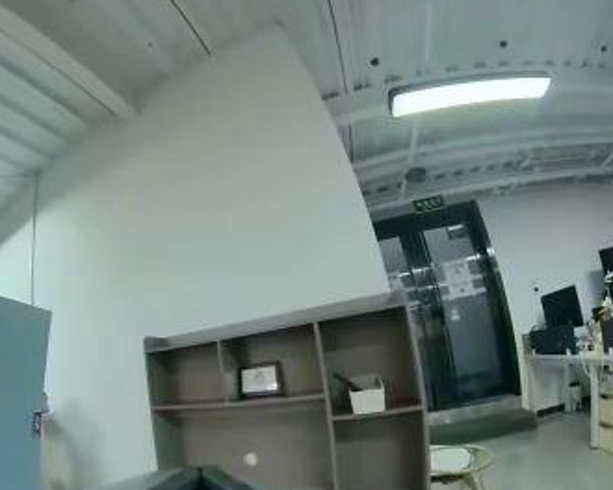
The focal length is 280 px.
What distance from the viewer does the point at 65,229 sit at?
4.187 ft

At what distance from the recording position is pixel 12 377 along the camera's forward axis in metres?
0.175

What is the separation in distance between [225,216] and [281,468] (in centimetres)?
95.6

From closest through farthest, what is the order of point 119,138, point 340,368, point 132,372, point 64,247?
1. point 340,368
2. point 132,372
3. point 64,247
4. point 119,138

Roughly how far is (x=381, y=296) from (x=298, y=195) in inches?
18.17

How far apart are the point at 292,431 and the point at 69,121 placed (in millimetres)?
2159

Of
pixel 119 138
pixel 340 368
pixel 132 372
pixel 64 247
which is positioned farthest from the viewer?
pixel 119 138

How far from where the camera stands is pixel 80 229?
1.248m

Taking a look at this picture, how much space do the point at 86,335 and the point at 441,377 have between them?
3446 millimetres

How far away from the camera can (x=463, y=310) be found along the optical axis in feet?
10.931

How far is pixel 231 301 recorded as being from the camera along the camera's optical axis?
978 millimetres

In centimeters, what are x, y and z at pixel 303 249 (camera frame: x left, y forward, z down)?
(0.9, 101.1, 1.5)

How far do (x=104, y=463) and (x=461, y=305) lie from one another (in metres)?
3.785

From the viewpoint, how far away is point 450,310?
10.966ft

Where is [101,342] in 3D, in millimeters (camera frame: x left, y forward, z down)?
(928, 993, 412)

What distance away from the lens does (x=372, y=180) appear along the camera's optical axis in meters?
3.011

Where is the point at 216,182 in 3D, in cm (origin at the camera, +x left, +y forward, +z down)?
(36.0, 116.8, -27.3)

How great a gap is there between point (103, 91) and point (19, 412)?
1632 mm

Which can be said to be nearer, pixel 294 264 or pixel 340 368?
pixel 340 368

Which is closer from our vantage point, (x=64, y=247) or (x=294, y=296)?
(x=294, y=296)

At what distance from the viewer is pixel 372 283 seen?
942mm

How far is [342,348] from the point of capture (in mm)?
861

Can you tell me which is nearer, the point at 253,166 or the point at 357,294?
the point at 357,294
